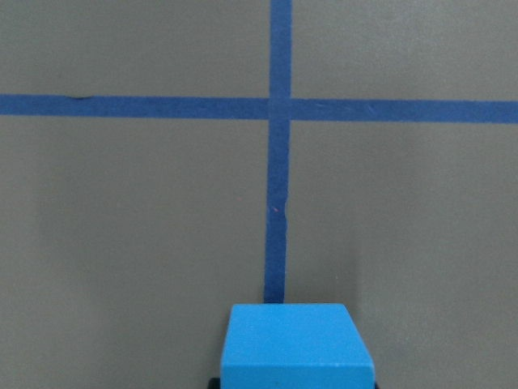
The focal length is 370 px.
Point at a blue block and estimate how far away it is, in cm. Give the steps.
Pixel: (281, 346)
Opposite edges: (224, 346), (364, 346)
Size in pixels = 364 - 224 = 140 px
Physical size ≈ 4.8 cm
Depth = focal length * physical size / size in pixels = 370 * 4.8 / 140 = 12.7 cm
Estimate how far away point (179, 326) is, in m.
0.182
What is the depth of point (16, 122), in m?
0.182
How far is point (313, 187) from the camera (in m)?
0.174
